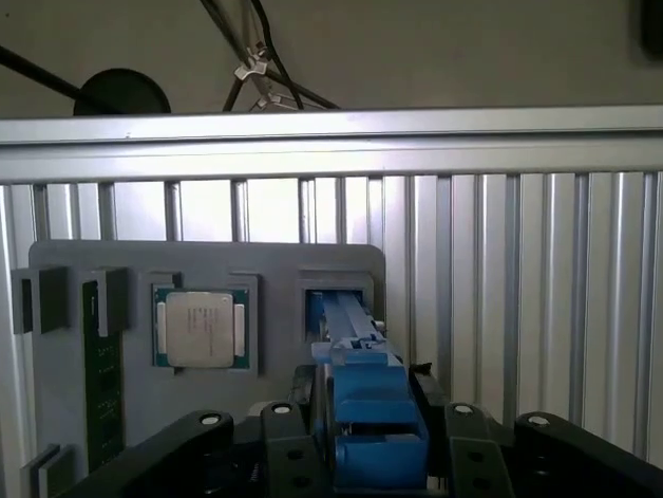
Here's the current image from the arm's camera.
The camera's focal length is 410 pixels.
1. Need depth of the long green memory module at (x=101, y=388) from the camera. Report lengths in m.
0.225 m
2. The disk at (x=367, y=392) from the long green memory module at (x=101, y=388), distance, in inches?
7.4 in
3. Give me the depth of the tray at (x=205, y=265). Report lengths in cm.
23.6 cm
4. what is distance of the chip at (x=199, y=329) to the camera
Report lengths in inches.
8.9 in
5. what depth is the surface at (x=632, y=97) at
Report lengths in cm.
105.1 cm
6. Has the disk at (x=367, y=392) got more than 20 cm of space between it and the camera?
no
